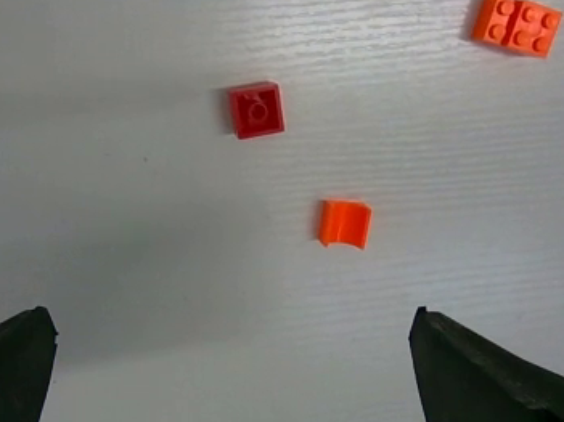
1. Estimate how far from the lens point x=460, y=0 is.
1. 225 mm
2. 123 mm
1
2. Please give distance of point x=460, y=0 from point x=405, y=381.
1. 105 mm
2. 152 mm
2
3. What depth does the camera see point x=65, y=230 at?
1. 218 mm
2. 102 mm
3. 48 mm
1
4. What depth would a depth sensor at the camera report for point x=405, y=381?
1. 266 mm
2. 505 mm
1
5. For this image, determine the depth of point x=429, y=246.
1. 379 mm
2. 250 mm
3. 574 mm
2
